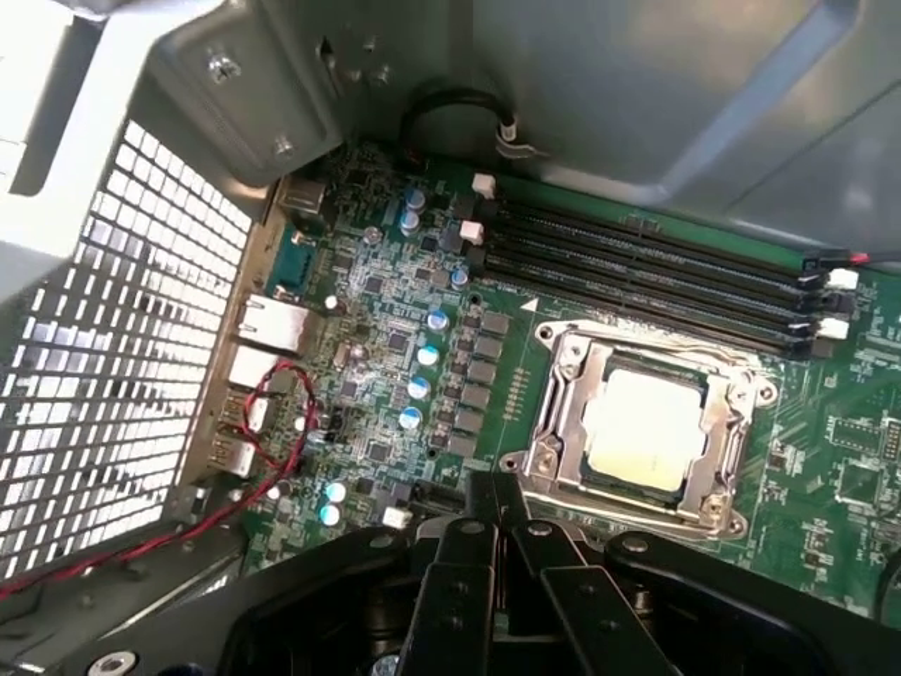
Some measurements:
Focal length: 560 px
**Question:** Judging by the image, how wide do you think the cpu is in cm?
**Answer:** Close to 4.8cm.

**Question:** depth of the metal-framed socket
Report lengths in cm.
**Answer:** It's roughly 22.3cm from the lens.

